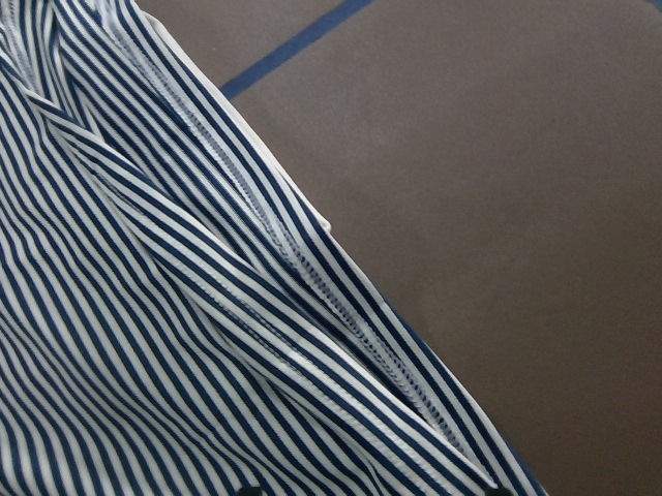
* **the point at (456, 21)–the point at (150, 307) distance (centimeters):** 20.2
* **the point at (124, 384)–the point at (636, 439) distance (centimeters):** 20.6
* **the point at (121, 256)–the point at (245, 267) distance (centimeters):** 6.5
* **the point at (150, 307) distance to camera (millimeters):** 218
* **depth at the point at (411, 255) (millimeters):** 213
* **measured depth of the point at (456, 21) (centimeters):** 23.7
